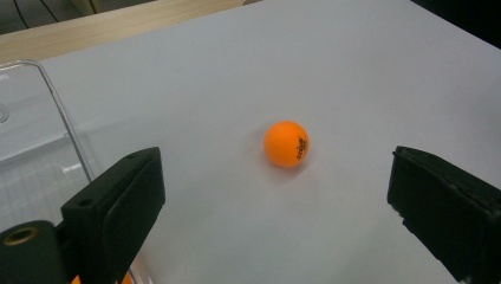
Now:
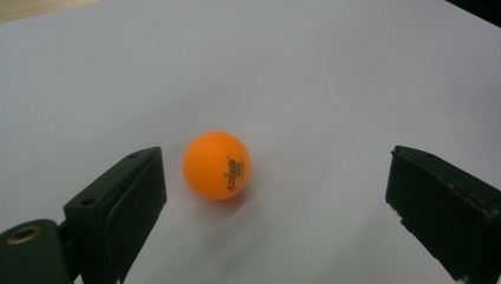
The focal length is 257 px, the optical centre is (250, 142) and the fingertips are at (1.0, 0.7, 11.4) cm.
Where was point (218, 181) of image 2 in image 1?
[291, 152]
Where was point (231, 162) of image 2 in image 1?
[300, 140]
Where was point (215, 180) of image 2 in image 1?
[289, 151]
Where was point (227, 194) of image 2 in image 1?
[294, 162]
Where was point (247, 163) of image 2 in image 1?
[308, 142]
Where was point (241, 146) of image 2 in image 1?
[304, 130]
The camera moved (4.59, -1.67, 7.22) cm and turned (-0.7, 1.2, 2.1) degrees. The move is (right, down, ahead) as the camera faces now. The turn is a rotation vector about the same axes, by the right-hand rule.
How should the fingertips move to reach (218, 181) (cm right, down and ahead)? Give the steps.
Same point in image 1: (291, 152)
Lens distortion: small
Corrected for the turn = (291, 152) rotated by (0.7, -1.2, -2.1) degrees = (286, 147)
Shift in x = 286 - 218 = 68 px
Pixels from centre = 286 - 250 = 36 px
Depth = (focal length * move right - pixels from centre * move ahead) / shift = (257 * 4.59 - 36 * 7.22) / 68 = (1179.63 - 259.92) / 68 = 919.71 / 68 = 13.5 cm
Right of the camera = (x - centre x) * depth / focal length = (218 - 250) * 13.5 / 257 = -1.7 cm
Down from the camera = (y - centre y) * depth / focal length = (181 - 142) * 13.5 / 257 = 2.0 cm
Offset = (right, down, depth) - fingertips = (-1.7, 2.0, 13.5) - (1.0, 0.7, 11.4) = (-2.7, 1.3, 2.1) cm
Between the fingers? no
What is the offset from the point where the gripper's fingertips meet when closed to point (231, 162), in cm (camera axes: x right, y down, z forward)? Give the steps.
Same point in image 1: (300, 140)
Lens distortion: small
Corrected for the turn = (300, 140) rotated by (0.7, -1.2, -2.1) degrees = (294, 135)
Shift in x = 294 - 231 = 63 px
Pixels from centre = 294 - 250 = 44 px
Depth = (focal length * move right - pixels from centre * move ahead) / shift = (257 * 4.59 - 44 * 7.22) / 63 = (1179.63 - 317.68) / 63 = 861.95 / 63 = 13.7 cm
Right of the camera = (x - centre x) * depth / focal length = (231 - 250) * 13.7 / 257 = -1.0 cm
Down from the camera = (y - centre y) * depth / focal length = (162 - 142) * 13.7 / 257 = 1.1 cm
Offset = (right, down, depth) - fingertips = (-1.0, 1.1, 13.7) - (1.0, 0.7, 11.4) = (-2.0, 0.4, 2.3) cm
Between the fingers? no
